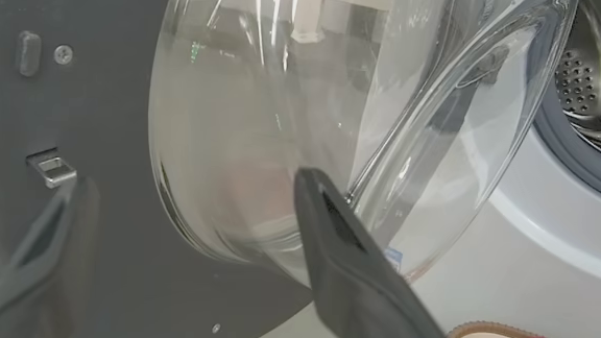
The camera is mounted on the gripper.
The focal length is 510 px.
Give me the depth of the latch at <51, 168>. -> 7.6 in.
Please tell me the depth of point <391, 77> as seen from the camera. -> 10.5 in.
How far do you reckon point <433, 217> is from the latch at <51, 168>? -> 9.3 in.
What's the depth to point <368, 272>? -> 3.0 in.
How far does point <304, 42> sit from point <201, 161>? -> 2.9 in.
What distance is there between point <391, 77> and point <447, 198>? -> 4.5 in.
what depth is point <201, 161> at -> 9.6 in.
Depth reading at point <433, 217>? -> 13.5 in.
